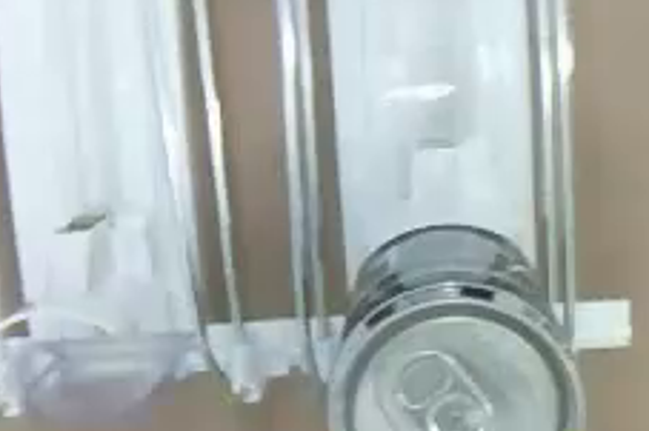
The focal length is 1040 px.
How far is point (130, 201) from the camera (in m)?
0.344
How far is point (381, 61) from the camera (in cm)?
33.0
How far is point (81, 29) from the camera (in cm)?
32.6
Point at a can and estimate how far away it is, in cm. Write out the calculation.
Pixel: (456, 401)
Opposite edges: (330, 381), (578, 381)
Span in pixels = 578 - 330 = 248 px
Real span ~ 5.3 cm
Depth = focal length * real span / span in pixels = 1040 * 5.3 / 248 = 22.2 cm
